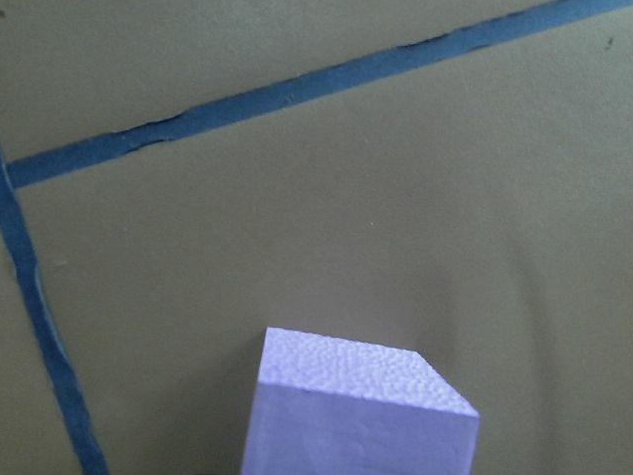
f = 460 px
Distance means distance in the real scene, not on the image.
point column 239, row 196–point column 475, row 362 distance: 11.9 centimetres.
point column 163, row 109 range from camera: 17.9 centimetres.
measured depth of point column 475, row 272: 19.1 centimetres.
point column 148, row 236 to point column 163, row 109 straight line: 5.0 centimetres.
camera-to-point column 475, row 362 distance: 19.2 centimetres.
